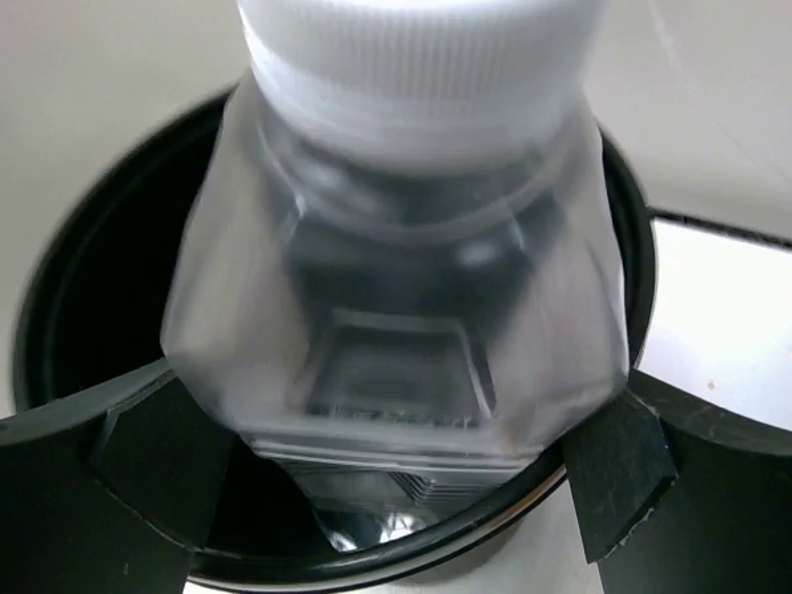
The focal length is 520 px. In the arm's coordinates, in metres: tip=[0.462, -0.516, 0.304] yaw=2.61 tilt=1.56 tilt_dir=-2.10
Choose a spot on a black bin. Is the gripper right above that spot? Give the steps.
Black bin: pixel (73, 255)
Where the gripper would land: (458, 552)
Gap right in the image ≈ -0.136 m
Gap up in the image ≈ 0.058 m
Image right, in the arm's axes = (cos(yaw), sin(yaw)) = (cos(2.61), sin(2.61)) = (-0.862, 0.507)
Image up, in the arm's axes = (-sin(yaw), cos(yaw)) = (-0.507, -0.862)
Move = gap right × image right + gap up × image up = -0.136 × (-0.862, 0.507) + 0.058 × (-0.507, -0.862) = (0.088, -0.119) m
Goal = tip + move = (0.462, -0.516) + (0.088, -0.119) = (0.550, -0.635) m
Length of the move = √(0.088² + (-0.119)²) = 0.148 m
Lined up (within 0.02 m)? 0.148 ≥ 0.02, so no
